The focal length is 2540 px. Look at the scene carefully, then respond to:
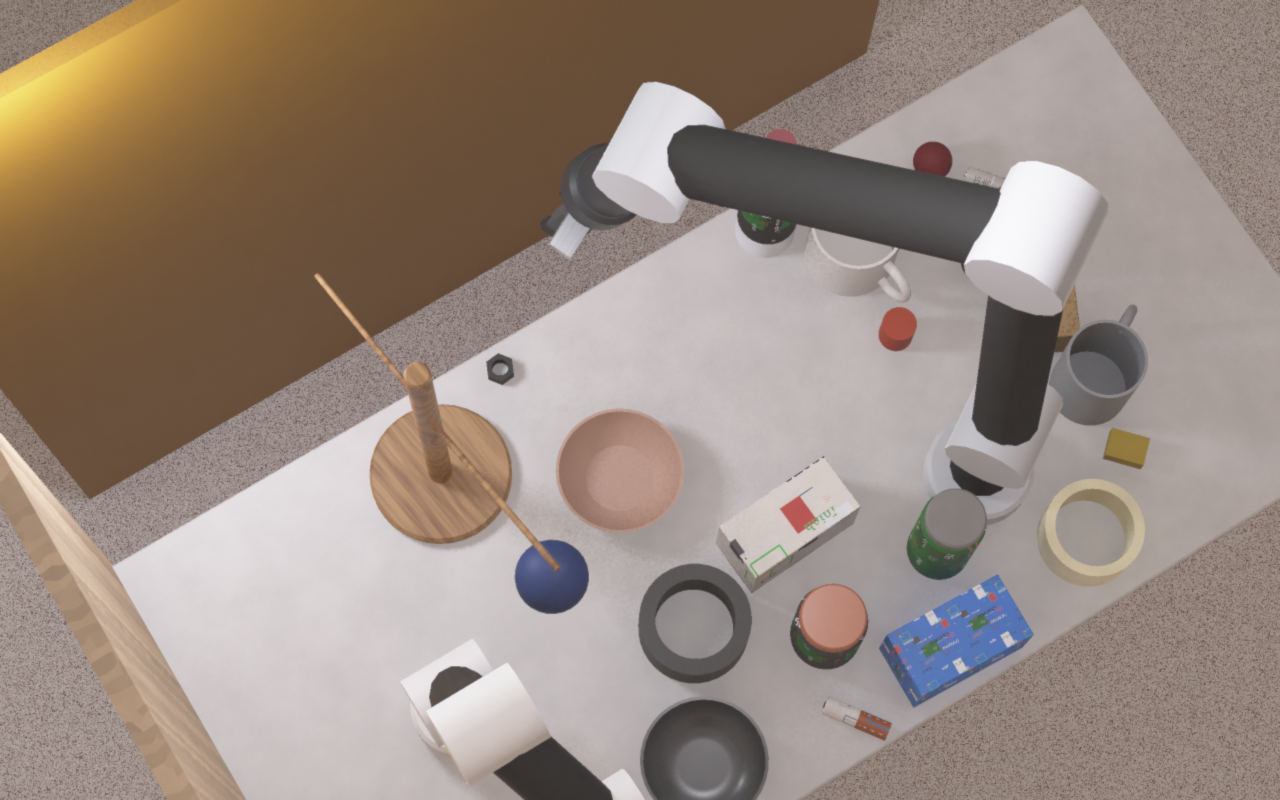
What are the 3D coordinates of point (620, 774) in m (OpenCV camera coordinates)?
(-0.016, 0.315, 2.140)

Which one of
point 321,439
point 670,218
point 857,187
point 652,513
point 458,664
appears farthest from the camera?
point 321,439

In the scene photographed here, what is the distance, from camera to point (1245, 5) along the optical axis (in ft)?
11.169

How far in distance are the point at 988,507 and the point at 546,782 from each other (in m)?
0.594

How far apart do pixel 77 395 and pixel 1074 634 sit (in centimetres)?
124.9

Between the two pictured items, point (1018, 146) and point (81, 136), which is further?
point (1018, 146)

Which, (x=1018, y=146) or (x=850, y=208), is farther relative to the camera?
(x=1018, y=146)

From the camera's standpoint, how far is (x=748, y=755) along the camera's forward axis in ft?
7.862

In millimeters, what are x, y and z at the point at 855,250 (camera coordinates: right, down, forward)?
(216, -150, 2544)

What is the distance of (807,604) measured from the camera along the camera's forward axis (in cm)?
235.1

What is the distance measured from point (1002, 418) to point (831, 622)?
27.6 cm

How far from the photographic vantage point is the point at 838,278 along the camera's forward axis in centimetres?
249.0

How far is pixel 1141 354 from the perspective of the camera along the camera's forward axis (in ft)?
7.974

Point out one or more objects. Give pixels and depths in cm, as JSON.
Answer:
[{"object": "mug", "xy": [1100, 370], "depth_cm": 251.3}, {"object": "jar", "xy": [946, 534], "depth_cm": 232.8}]

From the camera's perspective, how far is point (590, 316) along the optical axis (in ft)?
8.282

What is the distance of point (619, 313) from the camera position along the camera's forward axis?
2.526 meters

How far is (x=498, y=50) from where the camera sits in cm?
267.0

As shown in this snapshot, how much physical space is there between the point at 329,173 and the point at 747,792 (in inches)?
32.01
